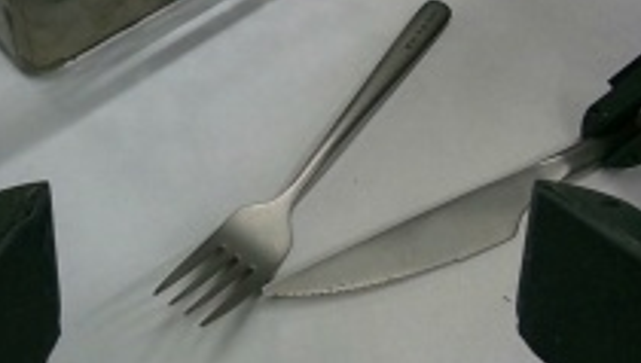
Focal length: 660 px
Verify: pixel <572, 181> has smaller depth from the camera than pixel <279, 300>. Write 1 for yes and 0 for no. 0
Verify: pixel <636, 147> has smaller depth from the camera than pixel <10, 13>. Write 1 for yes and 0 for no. 0
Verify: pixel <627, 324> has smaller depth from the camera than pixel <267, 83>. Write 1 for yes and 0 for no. 1
